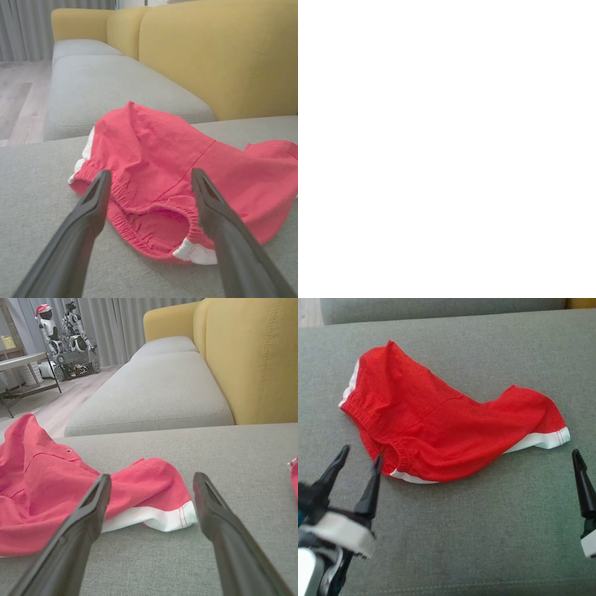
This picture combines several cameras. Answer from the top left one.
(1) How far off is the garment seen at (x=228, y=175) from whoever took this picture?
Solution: ~0.238 meters.
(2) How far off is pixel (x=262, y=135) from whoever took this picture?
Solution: ~0.436 meters.
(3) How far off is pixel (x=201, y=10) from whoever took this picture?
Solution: ~0.825 meters.
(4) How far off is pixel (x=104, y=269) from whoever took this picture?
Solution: ~0.189 meters.
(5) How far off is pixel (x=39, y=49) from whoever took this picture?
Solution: ~3.173 meters.
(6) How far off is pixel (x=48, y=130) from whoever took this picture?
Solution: ~0.578 meters.
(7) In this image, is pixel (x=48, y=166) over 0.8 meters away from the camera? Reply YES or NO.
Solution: NO.
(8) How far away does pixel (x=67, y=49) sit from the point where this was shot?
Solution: ~1.733 meters.
